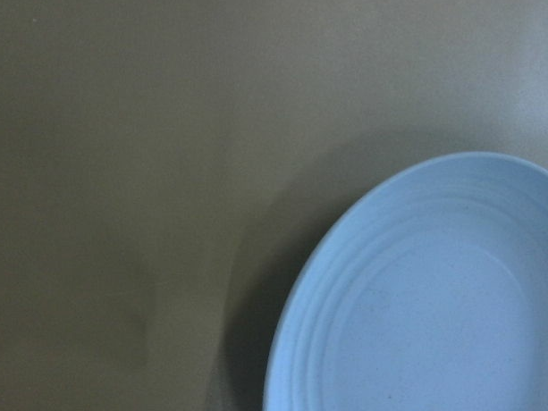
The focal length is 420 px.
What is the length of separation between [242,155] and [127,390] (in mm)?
114

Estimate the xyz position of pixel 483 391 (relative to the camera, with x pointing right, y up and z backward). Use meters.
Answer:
(0.117, -0.104, -0.231)

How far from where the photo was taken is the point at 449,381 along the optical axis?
223mm

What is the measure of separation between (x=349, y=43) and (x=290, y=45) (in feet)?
0.105

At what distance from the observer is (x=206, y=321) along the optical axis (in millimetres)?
187

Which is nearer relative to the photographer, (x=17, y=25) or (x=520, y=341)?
(x=17, y=25)

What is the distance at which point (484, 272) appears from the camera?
231mm

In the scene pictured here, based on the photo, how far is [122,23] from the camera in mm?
177

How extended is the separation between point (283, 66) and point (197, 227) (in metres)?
0.087

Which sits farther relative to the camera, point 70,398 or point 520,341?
point 520,341

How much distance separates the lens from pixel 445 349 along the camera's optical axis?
223 mm

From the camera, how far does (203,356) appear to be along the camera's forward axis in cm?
18.6

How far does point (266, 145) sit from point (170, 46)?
0.060m

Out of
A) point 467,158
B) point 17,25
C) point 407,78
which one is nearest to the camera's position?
point 17,25

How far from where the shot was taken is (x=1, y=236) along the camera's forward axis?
16.2 cm

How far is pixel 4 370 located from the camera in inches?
6.38

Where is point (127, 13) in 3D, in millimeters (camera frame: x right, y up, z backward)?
(-62, 82, -177)

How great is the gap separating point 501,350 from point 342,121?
0.160 meters

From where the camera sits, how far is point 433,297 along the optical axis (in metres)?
0.220

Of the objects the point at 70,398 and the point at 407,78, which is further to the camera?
the point at 407,78

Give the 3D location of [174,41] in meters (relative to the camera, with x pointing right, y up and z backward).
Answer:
(-0.044, 0.072, -0.183)

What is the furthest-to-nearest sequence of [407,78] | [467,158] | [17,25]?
[407,78]
[467,158]
[17,25]

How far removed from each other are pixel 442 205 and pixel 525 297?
0.277 feet
